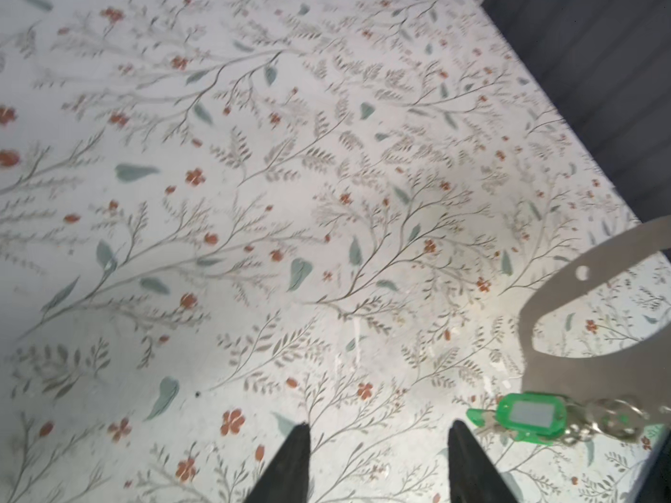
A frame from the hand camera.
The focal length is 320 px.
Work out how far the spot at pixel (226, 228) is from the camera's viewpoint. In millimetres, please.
around 304 mm
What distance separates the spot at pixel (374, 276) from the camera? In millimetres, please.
around 321 mm
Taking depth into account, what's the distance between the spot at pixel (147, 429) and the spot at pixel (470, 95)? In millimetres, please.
around 541 mm
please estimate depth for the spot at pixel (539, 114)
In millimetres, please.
around 516 mm
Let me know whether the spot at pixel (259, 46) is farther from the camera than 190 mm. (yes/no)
yes
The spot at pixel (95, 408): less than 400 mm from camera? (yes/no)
yes
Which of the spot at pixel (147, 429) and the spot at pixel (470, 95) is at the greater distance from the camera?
the spot at pixel (470, 95)
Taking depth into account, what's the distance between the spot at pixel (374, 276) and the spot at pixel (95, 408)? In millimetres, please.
around 227 mm
